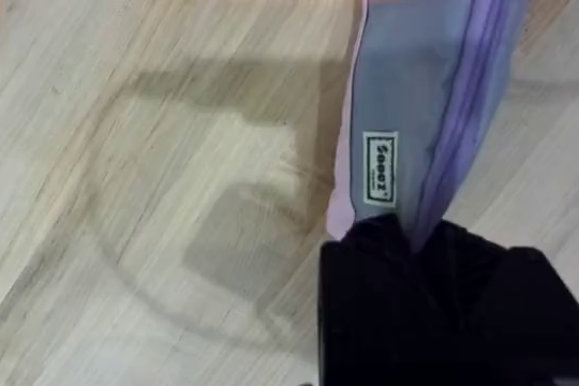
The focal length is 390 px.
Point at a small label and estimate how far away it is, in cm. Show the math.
Pixel: (380, 140)
Endpoints: (380, 132), (380, 205)
Apparent span = 205 − 132 = 73 px
Physical span ≈ 3.5 cm
Depth = focal length × physical span / apparent span = 390 × 3.5 / 73 = 18.7 cm
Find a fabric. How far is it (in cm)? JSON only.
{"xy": [434, 47], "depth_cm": 16.9}
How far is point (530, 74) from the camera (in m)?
0.257
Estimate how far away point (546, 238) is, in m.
0.279
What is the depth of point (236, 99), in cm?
24.5
